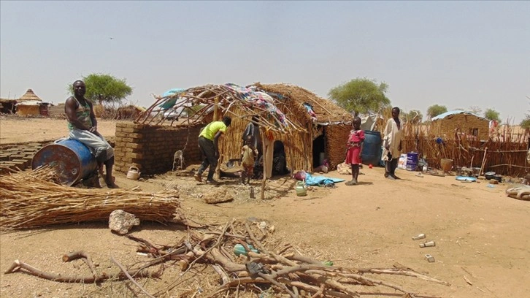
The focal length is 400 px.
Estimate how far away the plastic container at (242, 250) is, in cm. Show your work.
Endpoints: (232, 250), (258, 250)
True span ≈ 27.8 cm
Span in pixels = 258 - 232 = 26 px
Distance = focal length × true span / span in pixels = 400 × 27.8 / 26 = 427.7 cm
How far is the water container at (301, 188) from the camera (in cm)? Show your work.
Endpoints: (300, 180), (300, 196)
True span ≈ 30.1 cm
Span in pixels = 196 - 180 = 16 px
Distance = focal length × true span / span in pixels = 400 × 30.1 / 16 = 752.5 cm
